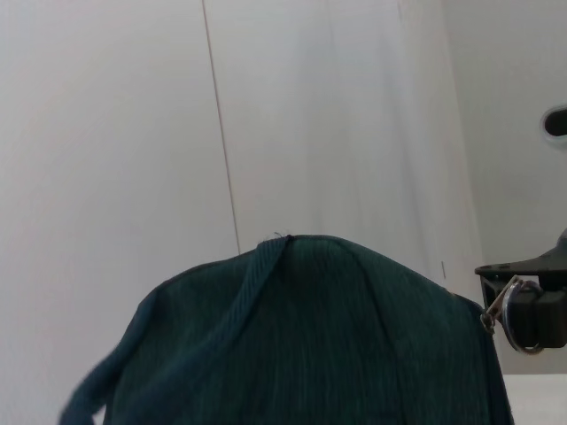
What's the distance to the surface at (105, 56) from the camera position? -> 55.8 cm.
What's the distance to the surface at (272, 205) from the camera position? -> 75.0 cm.
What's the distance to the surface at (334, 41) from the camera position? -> 99.1 cm.
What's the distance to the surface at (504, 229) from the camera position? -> 156.2 cm.
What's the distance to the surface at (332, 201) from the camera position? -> 89.2 cm.
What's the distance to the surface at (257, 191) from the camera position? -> 72.8 cm.
